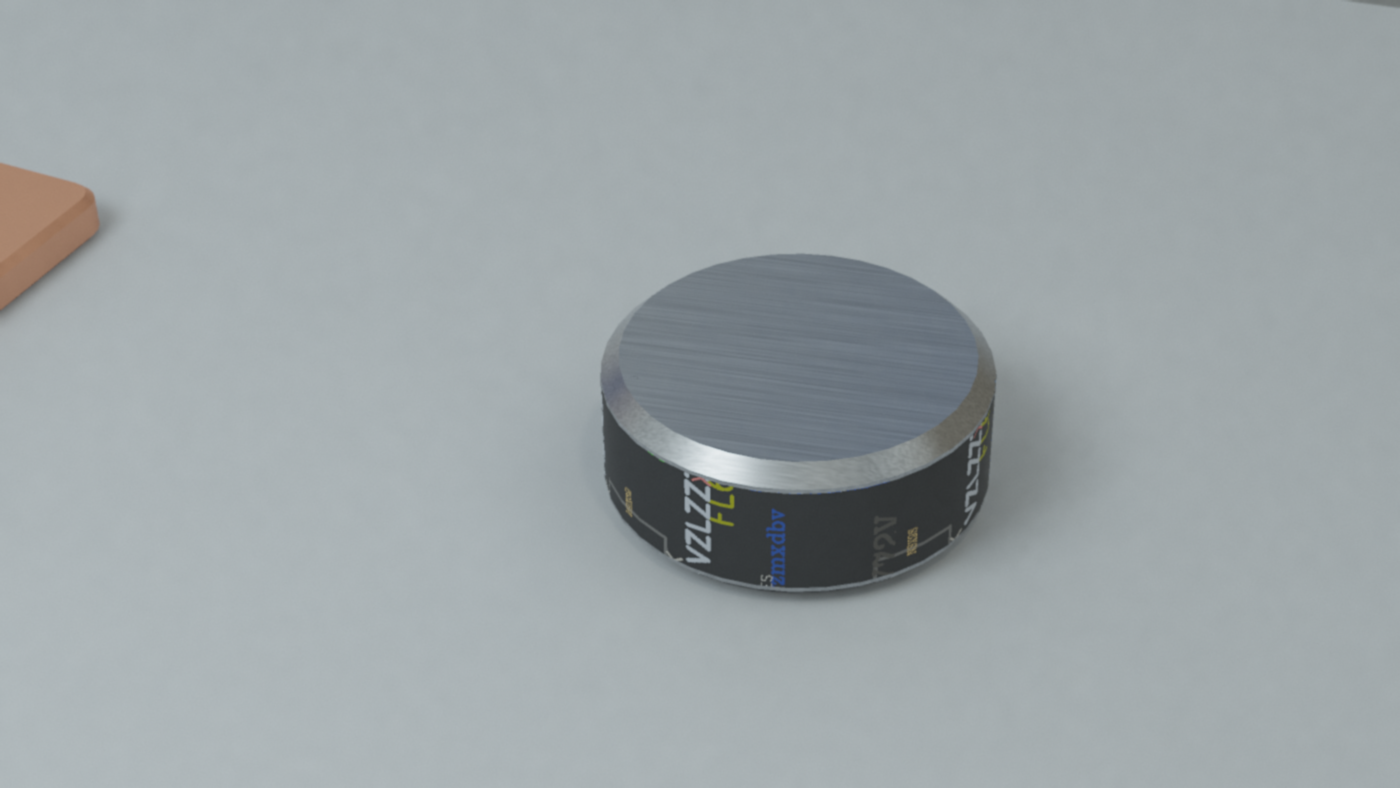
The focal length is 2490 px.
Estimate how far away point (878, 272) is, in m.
0.557
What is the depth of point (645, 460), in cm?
51.5
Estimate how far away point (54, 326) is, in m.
0.605
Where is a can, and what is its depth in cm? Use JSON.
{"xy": [797, 422], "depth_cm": 51.2}
